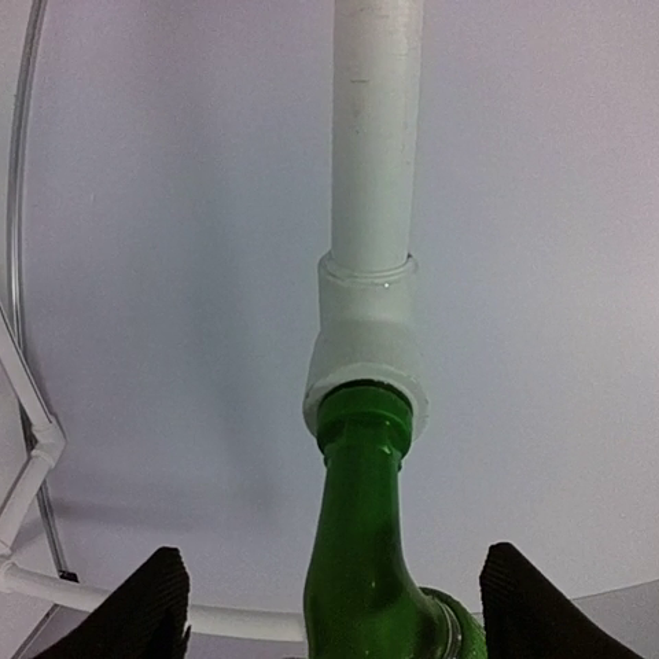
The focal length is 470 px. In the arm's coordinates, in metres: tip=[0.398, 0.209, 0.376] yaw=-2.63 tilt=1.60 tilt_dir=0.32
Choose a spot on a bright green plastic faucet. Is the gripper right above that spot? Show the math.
Bright green plastic faucet: at (365, 610)
Where the gripper would land: (346, 566)
Gap right in the image ≈ 0.012 m
Gap up in the image ≈ -0.005 m
Image right, in the arm's axes = (cos(yaw), sin(yaw)) = (cos(-2.63), sin(-2.63)) = (-0.872, -0.490)
Image up, in the arm's axes = (-sin(yaw), cos(yaw)) = (0.490, -0.872)
Move = gap right × image right + gap up × image up = 0.012 × (-0.872, -0.490) + (-0.005) × (0.490, -0.872) = (-0.013, -0.002) m
Target = tip + move = (0.398, 0.209) + (-0.013, -0.002) = (0.385, 0.207) m
Distance to move = √((-0.013)² + (-0.002)²) = 0.013 m
Lined up (within 0.02 m)? 0.013 < 0.02, so yes
